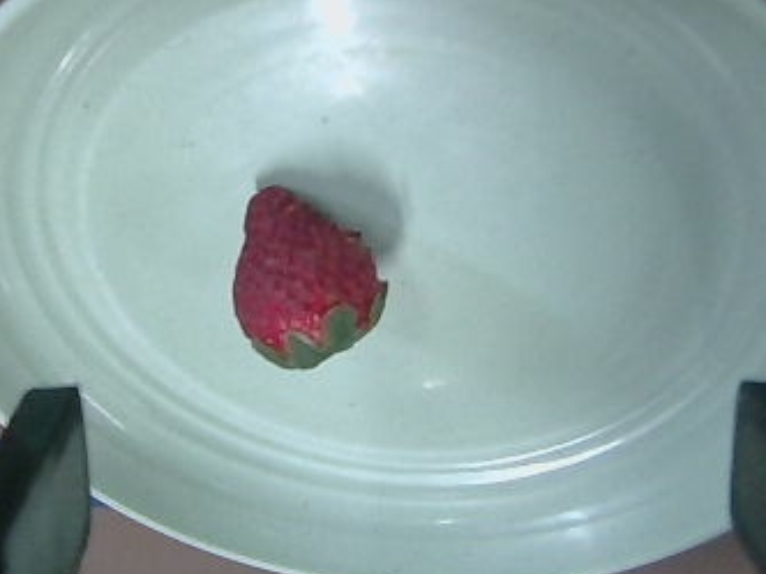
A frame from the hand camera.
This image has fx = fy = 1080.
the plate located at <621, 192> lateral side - right
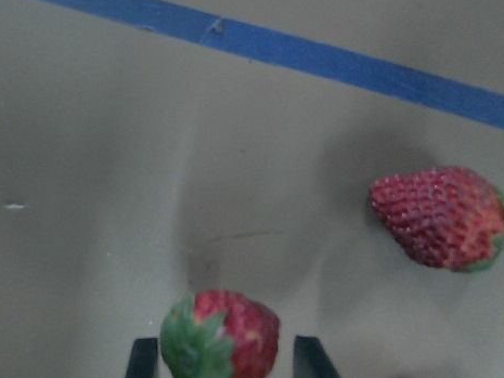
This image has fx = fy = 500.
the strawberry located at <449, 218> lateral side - right
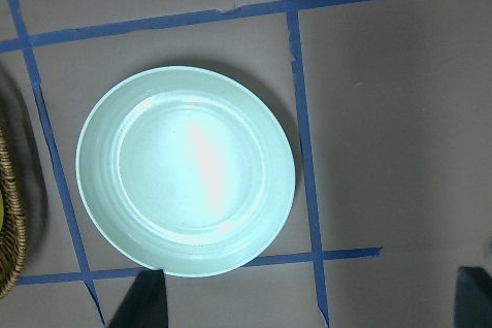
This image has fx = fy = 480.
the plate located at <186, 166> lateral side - left
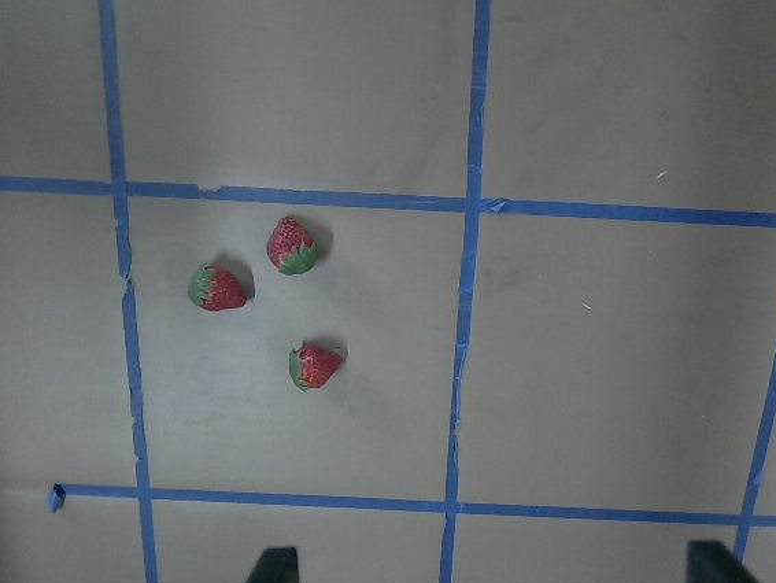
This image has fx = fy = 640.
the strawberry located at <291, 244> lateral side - left
